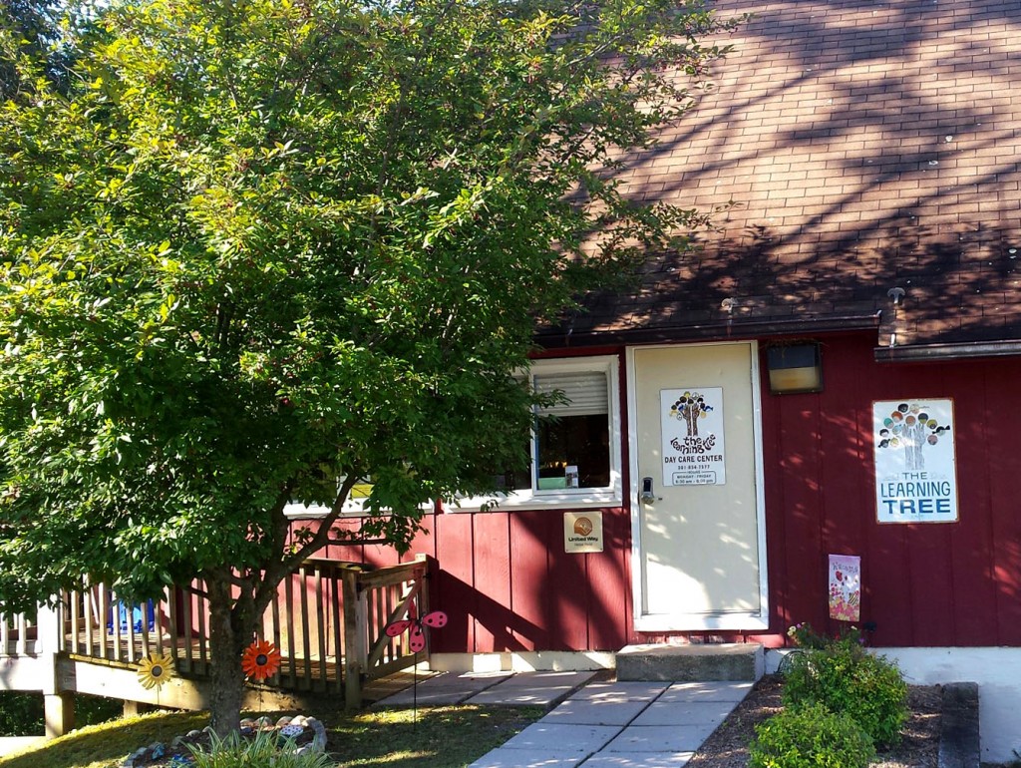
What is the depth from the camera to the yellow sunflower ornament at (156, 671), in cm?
707.4
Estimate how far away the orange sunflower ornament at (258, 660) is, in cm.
709.8
